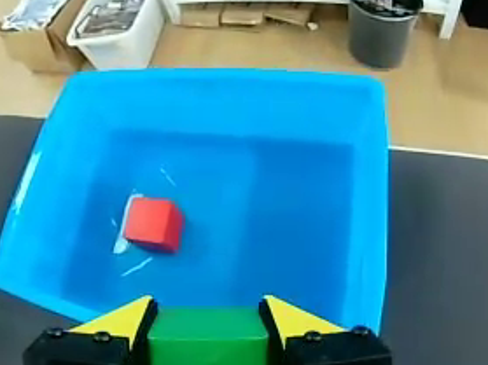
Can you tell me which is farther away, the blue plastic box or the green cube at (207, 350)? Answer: The blue plastic box is further.
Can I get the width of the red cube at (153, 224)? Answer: Maybe 3.6 cm.
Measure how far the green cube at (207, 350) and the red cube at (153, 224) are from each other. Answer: Straight line: 15.2 cm.
